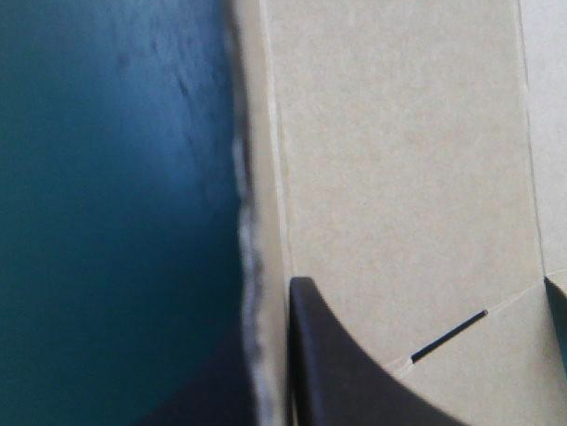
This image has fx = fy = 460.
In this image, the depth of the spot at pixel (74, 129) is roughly 23.9 cm.
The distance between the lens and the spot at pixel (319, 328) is 9.1 cm.
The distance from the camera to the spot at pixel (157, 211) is 24.5 cm.
